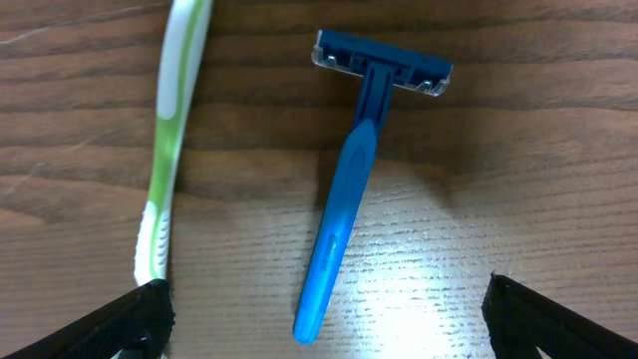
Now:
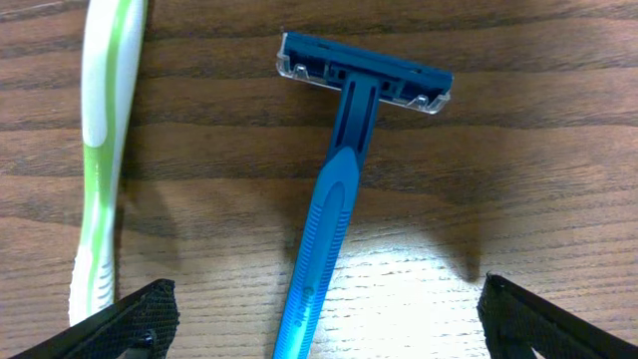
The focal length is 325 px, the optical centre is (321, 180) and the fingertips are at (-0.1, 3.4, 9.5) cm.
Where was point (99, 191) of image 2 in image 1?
[165, 158]
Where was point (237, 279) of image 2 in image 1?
[271, 237]
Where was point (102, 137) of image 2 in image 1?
[172, 112]
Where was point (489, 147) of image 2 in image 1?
[483, 125]
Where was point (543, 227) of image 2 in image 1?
[530, 194]
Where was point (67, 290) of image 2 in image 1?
[131, 245]
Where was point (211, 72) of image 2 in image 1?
[259, 62]
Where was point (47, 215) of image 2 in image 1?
[117, 180]
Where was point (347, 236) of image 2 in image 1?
[364, 199]
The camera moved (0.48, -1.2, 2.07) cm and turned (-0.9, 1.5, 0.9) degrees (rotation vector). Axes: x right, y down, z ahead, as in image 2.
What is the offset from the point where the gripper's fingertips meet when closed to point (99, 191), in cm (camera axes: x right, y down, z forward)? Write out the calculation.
Match in image 1: (165, 158)
Lens distortion: small
Without the rotation = (165, 158) rotated by (0.9, -1.5, -0.9) degrees = (154, 155)
Parallax in x = 154 - 99 = 55 px
Pixels from centre = 154 - 321 = -167 px
Depth = (focal length * move right - pixels from centre * move ahead) / parallax = (325 * 0.48 - (-167) * 2.07) / 55 = (156 - (-345.69)) / 55 = 501.69 / 55 = 9.1 cm
Right of the camera = (x - centre x) * depth / focal length = (99 - 321) * 9.1 / 325 = -6.2 cm
Down from the camera = (y - centre y) * depth / focal length = (191 - 180) * 9.1 / 325 = 0.3 cm
From the fingertips = (right, down, depth) - fingertips = (-6.2, 0.3, 9.1) - (-0.1, 3.4, 9.5) = (-6.1, -3.1, -0.4) cm
Between the fingers? no
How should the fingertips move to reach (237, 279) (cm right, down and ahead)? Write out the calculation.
Match in image 1: (271, 237)
Lens distortion: small
Without the rotation = (271, 237) rotated by (0.9, -1.5, -0.9) degrees = (263, 233)
Parallax in y = 233 - 279 = -46 px
Pixels from centre = 233 - 180 = 53 px
Depth = (focal length * move down - pixels from centre * move ahead) / parallax = (325 * (-1.2) - 53 * 2.07) / (-46) = (-390 - 109.71) / (-46) = -499.71 / (-46) = 10.9 cm
Right of the camera = (x - centre x) * depth / focal length = (237 - 321) * 10.9 / 325 = -2.8 cm
Down from the camera = (y - centre y) * depth / focal length = (279 - 180) * 10.9 / 325 = 3.3 cm
From the fingertips = (right, down, depth) - fingertips = (-2.8, 3.3, 10.9) - (-0.1, 3.4, 9.5) = (-2.7, -0.1, 1.4) cm
Between the fingers? maybe
